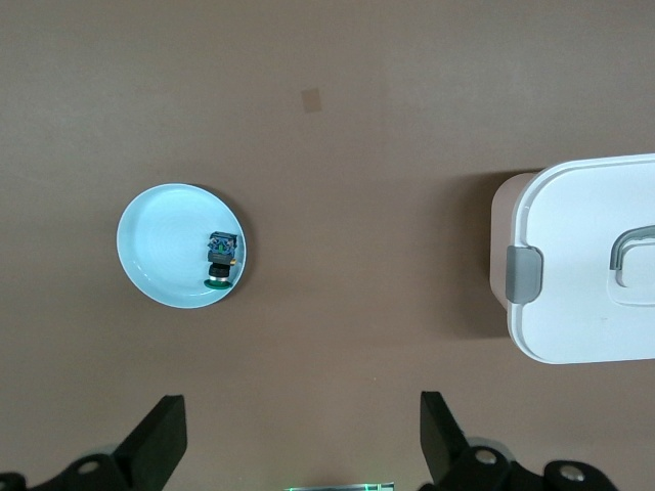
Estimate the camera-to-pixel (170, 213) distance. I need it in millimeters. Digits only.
568
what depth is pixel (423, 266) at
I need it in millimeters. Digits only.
590
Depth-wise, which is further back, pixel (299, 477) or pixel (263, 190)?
pixel (299, 477)
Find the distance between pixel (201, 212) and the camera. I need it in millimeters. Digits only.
567
